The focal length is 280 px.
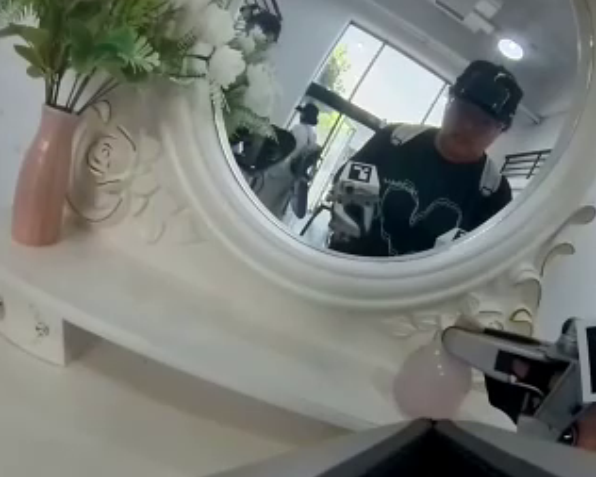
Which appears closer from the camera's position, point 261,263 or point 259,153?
point 261,263

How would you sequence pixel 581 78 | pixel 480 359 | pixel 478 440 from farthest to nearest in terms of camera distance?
pixel 581 78 > pixel 480 359 > pixel 478 440

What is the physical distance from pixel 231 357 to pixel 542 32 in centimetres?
56.2

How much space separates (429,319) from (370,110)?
280 mm

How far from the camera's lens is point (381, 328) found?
32.7 cm

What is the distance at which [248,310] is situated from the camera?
0.350 m

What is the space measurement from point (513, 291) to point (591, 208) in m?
0.158

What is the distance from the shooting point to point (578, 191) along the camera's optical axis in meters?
0.243

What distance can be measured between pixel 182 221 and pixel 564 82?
51.9cm

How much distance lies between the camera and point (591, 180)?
23.7 centimetres

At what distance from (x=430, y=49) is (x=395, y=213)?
0.219m

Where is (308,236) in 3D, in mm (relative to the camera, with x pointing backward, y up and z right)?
(-362, 2, 12)

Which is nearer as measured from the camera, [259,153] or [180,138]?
[180,138]

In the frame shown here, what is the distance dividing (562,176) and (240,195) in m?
0.393

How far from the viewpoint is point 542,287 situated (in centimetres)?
28.3

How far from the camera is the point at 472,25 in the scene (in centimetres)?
29.0

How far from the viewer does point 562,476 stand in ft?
0.106

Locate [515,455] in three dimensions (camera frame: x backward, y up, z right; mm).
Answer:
(-49, -61, 55)

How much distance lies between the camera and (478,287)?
28.8cm

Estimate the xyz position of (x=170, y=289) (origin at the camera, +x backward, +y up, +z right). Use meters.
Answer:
(-0.345, -0.054, -0.149)

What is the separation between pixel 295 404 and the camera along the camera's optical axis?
255 millimetres

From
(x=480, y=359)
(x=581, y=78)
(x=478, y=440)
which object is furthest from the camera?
(x=581, y=78)
